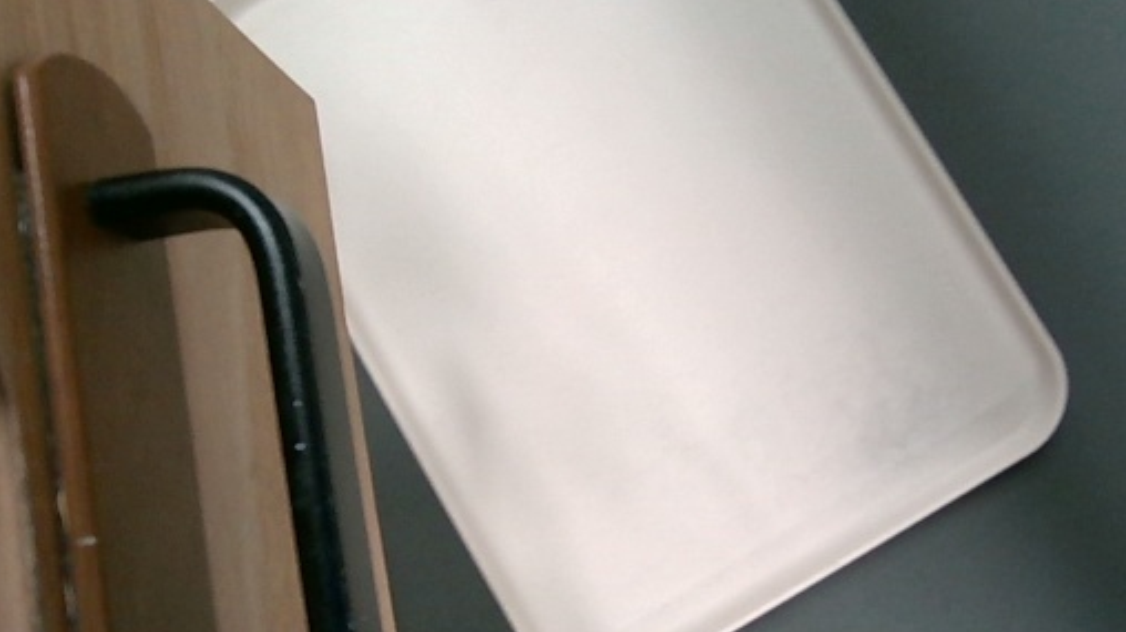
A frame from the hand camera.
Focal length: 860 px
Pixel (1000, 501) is 0.0 centimetres above the table.
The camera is 39.3 centimetres above the table.
